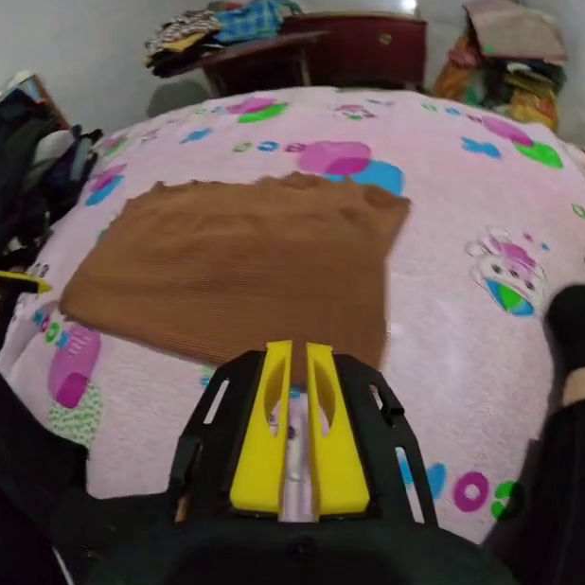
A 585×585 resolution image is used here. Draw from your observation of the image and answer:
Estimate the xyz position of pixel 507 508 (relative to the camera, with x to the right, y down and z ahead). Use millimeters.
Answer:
(242, 224, 167)

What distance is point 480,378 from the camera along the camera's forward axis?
256 mm

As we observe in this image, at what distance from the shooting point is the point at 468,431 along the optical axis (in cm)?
22.7

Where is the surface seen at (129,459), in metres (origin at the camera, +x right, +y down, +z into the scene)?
(-0.225, 0.213, 0.272)

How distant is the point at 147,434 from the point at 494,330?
47.6 cm

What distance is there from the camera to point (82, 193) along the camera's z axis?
79.5 centimetres

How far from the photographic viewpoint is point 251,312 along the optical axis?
13.98 inches

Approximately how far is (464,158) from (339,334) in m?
0.511

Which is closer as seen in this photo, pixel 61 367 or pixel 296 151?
pixel 61 367

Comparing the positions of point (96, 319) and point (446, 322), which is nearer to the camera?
point (446, 322)

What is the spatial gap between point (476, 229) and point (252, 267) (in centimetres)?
36.4

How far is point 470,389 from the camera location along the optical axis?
9.89 inches

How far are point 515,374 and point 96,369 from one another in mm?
615

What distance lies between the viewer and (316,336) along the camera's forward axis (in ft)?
1.051

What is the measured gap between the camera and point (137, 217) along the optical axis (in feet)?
1.833

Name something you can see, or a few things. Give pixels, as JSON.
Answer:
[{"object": "dark wooden cabinet", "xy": [361, 47]}]

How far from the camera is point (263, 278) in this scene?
1.250 ft

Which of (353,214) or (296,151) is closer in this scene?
(353,214)
